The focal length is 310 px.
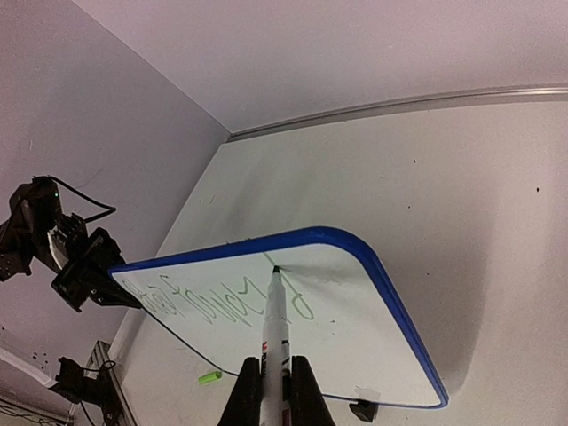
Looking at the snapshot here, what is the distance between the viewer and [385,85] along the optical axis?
1.602ft

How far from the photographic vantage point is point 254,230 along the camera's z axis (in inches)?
21.53

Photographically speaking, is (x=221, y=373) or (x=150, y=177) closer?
(x=221, y=373)

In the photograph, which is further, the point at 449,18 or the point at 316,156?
the point at 316,156

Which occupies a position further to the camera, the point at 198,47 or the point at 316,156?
the point at 198,47

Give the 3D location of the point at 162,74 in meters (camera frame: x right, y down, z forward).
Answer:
(-0.334, -0.408, 0.786)

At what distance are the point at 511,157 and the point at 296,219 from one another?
326 mm

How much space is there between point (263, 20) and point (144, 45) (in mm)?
406

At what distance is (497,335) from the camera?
210 mm

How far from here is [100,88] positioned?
26.84 inches

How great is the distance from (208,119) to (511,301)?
88.4 cm

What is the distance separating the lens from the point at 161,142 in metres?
0.812

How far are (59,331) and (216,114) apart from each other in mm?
784

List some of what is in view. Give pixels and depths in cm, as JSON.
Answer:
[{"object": "marker", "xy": [276, 320], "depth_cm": 10.8}]

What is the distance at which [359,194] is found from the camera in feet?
1.382

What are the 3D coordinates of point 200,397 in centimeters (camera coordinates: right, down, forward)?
(-12.0, 28.4, 40.7)

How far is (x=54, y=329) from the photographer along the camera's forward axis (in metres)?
0.648

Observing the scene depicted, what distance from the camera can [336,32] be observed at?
1.428 ft
